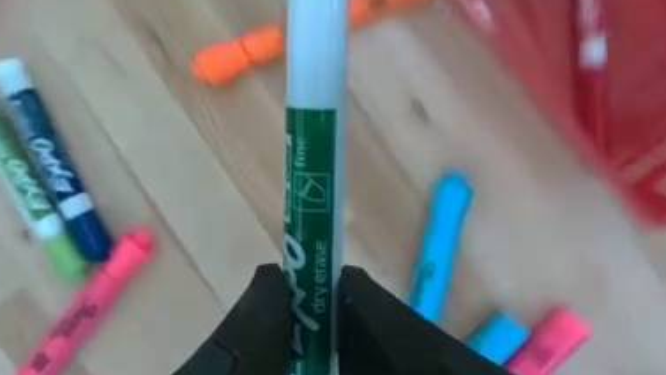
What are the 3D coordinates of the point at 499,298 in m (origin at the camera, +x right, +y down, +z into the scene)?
(0.084, 0.057, 0.308)

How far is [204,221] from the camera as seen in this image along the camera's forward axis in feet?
1.012

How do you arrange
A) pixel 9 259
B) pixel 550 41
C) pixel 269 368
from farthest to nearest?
pixel 9 259
pixel 550 41
pixel 269 368

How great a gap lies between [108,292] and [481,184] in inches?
8.09

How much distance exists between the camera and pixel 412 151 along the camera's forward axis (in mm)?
302

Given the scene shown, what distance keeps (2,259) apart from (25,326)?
0.042 metres

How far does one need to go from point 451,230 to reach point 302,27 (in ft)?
0.704

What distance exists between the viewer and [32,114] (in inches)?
11.40

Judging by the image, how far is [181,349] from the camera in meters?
0.316

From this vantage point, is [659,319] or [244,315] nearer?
[244,315]

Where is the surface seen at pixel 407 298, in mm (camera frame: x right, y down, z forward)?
(38, 58, 309)

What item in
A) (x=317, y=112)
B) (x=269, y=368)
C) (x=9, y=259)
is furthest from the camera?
(x=9, y=259)

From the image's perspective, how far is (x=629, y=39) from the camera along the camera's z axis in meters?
0.291

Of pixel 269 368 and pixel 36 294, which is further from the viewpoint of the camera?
pixel 36 294

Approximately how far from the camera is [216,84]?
0.962 feet

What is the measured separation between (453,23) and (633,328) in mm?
177

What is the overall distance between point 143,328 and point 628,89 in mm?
280

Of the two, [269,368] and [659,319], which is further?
[659,319]

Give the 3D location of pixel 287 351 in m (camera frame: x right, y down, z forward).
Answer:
(-0.007, 0.022, 0.078)

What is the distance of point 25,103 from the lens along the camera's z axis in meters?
0.288

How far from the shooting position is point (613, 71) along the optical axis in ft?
0.960

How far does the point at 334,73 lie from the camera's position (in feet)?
0.295

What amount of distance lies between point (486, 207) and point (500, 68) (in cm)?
7.0
